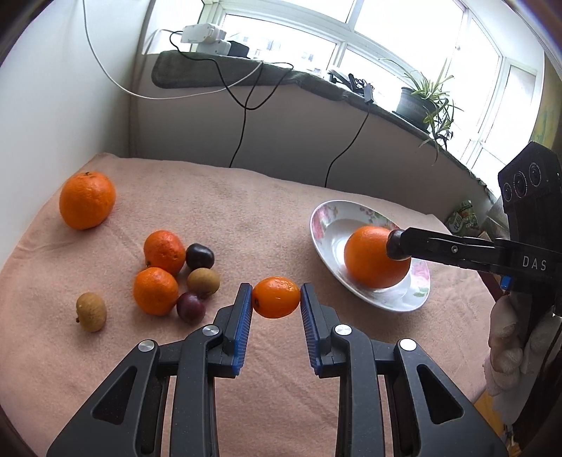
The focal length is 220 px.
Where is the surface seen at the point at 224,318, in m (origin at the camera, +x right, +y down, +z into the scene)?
(-0.023, 0.038, 0.090)

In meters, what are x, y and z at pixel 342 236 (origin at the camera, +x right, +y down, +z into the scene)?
(0.086, 0.003, 0.275)

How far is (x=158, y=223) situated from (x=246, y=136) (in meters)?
0.299

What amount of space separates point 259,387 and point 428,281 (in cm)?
23.0

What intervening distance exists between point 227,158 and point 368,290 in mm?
393

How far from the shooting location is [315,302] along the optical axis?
99mm

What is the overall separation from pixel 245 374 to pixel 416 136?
0.658 metres

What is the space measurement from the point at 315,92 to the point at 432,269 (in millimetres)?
414

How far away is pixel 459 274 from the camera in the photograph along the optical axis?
0.313 meters

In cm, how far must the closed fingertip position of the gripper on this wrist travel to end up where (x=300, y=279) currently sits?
8.7

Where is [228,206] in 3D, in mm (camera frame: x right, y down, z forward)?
(-60, -34, 264)

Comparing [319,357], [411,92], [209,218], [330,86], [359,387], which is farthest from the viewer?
[411,92]

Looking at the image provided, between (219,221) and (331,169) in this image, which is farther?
(331,169)

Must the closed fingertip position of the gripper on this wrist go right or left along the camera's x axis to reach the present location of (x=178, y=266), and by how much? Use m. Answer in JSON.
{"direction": "left", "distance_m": 0.081}

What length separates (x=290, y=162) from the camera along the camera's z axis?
0.482m

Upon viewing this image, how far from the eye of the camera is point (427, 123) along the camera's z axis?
467 millimetres

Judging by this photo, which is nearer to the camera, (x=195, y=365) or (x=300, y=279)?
(x=195, y=365)

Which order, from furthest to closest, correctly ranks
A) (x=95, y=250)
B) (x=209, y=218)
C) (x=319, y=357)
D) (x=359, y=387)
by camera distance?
(x=209, y=218)
(x=95, y=250)
(x=319, y=357)
(x=359, y=387)

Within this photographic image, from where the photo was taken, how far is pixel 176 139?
0.409 m

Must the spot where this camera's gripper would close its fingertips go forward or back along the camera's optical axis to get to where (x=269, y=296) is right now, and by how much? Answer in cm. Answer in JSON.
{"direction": "back", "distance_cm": 2.2}

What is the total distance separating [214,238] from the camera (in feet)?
0.725

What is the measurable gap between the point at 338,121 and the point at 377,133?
11.5 centimetres

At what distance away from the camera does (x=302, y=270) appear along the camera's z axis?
0.223 meters

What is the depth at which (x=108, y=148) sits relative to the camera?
0.305m

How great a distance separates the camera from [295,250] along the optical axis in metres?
0.240

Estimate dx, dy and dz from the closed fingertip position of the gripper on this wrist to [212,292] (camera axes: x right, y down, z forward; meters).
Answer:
(-0.052, 0.013, 0.036)

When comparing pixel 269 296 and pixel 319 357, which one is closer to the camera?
pixel 319 357
